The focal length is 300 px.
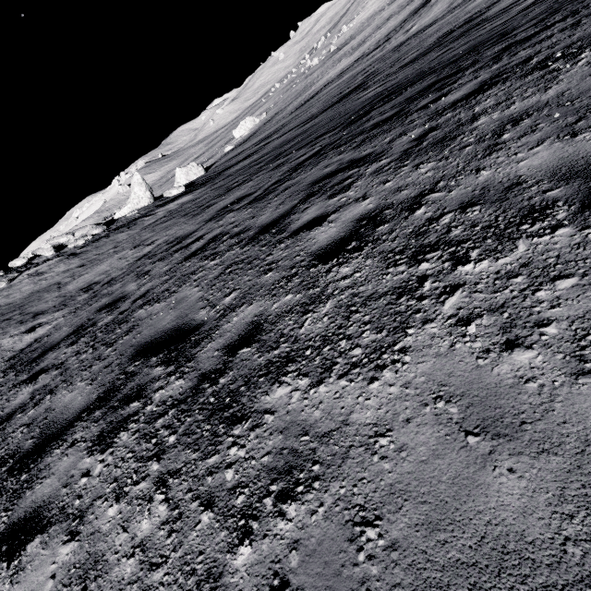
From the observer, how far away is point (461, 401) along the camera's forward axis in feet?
4.60

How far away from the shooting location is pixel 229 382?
2416 mm

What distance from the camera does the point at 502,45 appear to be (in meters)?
6.55

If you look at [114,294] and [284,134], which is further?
[284,134]

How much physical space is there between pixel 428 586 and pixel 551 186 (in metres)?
2.55

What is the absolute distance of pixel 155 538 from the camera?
1707mm

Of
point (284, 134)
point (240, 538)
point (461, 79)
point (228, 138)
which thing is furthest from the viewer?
point (228, 138)

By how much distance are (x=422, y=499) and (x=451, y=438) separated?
0.28 metres

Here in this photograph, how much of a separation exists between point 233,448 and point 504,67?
23.2ft

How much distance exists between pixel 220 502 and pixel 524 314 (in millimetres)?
1951

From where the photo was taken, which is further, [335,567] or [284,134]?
[284,134]

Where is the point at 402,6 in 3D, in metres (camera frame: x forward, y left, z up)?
(57.91, -20.90, 56.55)

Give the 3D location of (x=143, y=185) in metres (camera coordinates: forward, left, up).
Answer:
(20.84, 10.71, 7.78)

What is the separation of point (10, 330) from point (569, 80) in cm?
1368

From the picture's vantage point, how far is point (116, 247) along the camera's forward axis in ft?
43.0

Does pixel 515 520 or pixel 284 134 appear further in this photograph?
pixel 284 134

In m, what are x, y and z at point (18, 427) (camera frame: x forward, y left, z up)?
(4.12, 3.86, -1.84)

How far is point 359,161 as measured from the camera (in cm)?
517

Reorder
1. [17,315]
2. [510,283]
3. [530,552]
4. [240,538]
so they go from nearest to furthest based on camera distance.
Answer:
[530,552] → [240,538] → [510,283] → [17,315]

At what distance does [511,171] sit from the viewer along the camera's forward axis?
2.56 metres

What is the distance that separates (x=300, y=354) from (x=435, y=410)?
1.03m

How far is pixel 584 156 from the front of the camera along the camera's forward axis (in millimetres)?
2207

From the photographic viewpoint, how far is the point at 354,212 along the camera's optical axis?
142 inches
